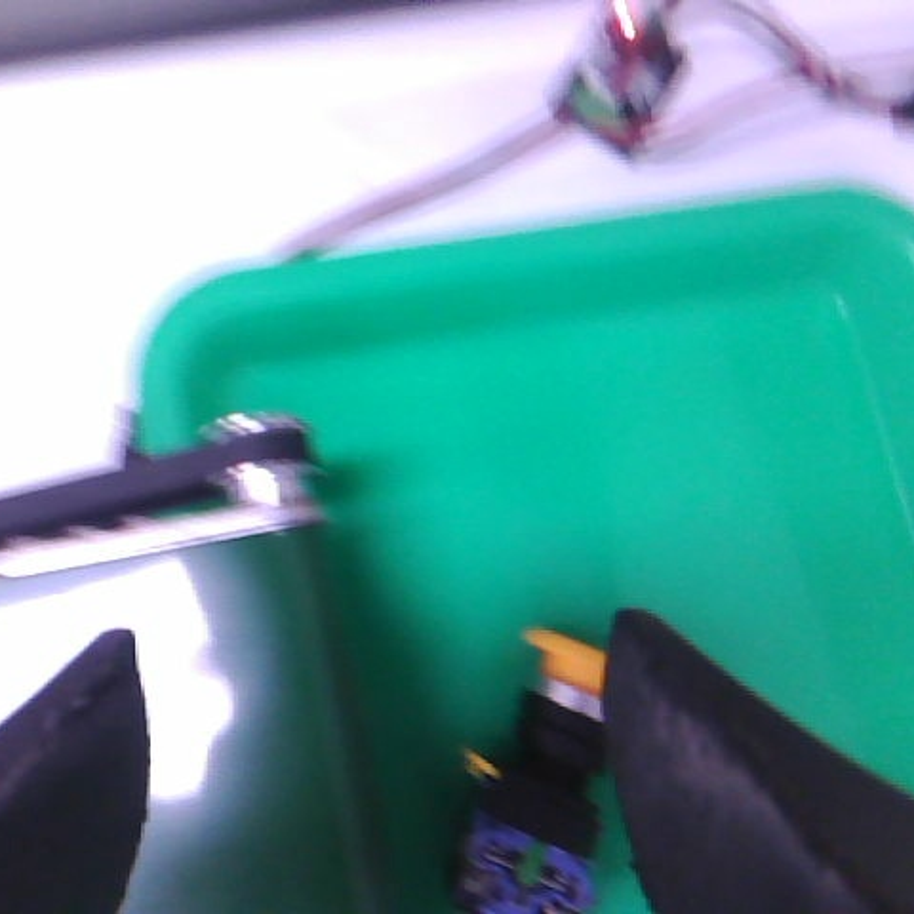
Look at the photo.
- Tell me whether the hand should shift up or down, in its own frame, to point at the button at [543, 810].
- Down
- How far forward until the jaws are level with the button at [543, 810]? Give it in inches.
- About 4.2 inches
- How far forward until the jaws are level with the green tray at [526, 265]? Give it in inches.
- About 7.7 inches
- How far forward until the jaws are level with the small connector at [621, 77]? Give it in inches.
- About 10.2 inches
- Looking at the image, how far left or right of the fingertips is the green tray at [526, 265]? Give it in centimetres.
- Right: 4.5 centimetres
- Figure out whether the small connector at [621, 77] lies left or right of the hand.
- Right
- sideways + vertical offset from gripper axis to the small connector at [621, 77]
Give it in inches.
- Right: 3.3 inches and up: 2.8 inches
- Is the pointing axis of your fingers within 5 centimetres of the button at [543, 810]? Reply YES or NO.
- NO
